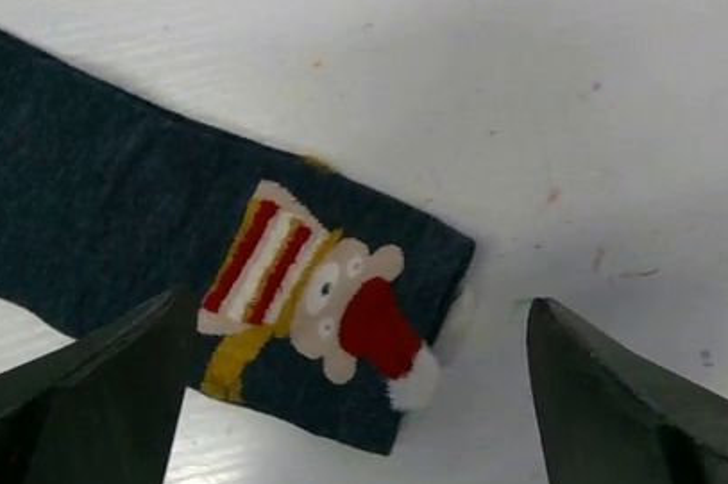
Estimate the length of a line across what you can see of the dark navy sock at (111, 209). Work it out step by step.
Real span ≈ 7.8 cm
Edges: (58, 330), (157, 106)
Span in the image = √((157 − 58)² + (330 − 106)²) = 245 px
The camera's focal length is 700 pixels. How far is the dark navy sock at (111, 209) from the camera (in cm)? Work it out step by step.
Distance = focal length × real span ÷ span in the image = 700 × 7.8 ÷ 245 = 22.3 cm
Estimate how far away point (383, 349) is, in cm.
22.4
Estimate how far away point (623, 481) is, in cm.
8.9
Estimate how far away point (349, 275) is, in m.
0.231
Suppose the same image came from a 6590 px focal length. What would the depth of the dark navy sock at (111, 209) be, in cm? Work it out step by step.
Distance = focal length × real span ÷ span in the image = 6590 × 7.8 ÷ 245 = 209.8 cm
